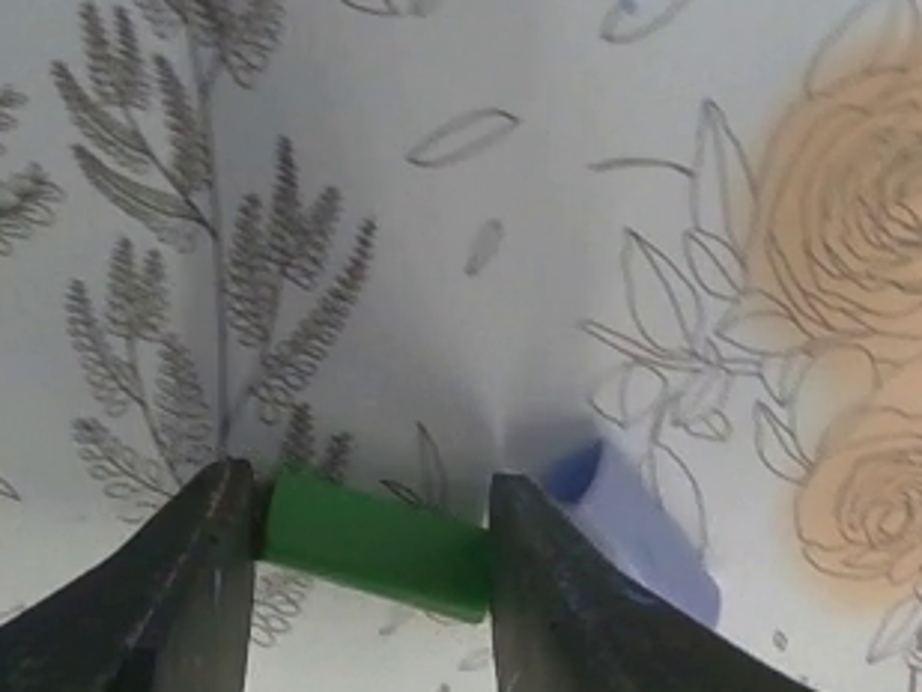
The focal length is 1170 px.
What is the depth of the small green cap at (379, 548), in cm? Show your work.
Physical size: about 1.1 cm
Endpoints: (367, 590), (394, 501)
Apparent size = sqrt((394 - 367)^2 + (590 - 501)^2) = 93 px
Distance = focal length * physical size / apparent size = 1170 * 1.1 / 93 = 13.8 cm
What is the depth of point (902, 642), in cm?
16.9
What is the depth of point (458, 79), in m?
0.131
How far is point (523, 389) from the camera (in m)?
0.148
